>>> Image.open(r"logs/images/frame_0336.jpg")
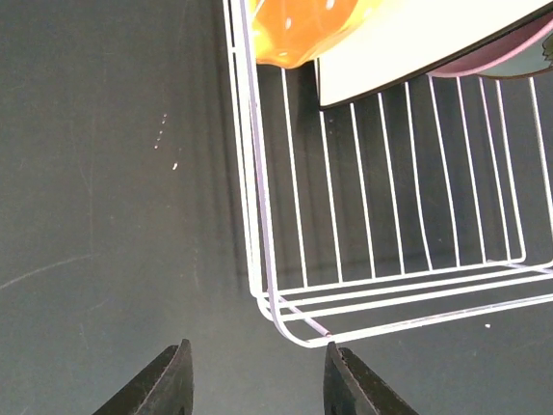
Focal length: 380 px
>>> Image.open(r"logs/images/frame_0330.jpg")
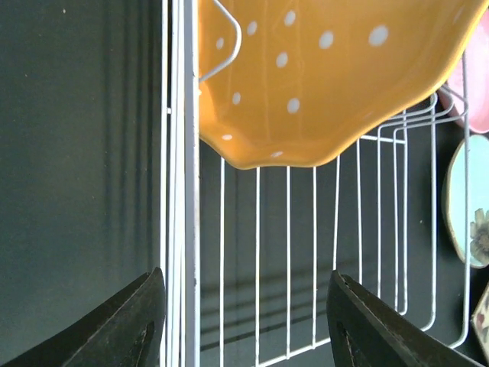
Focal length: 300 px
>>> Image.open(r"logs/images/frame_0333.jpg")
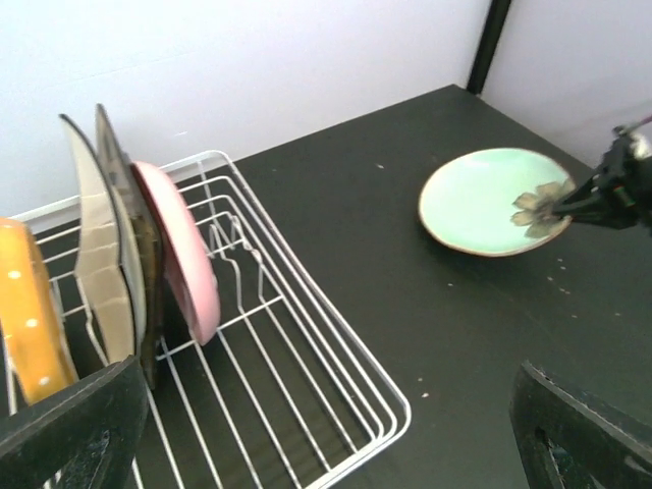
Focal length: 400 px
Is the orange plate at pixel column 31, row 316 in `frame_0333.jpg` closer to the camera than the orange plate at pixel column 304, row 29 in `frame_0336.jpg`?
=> No.
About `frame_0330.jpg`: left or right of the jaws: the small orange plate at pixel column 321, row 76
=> Right.
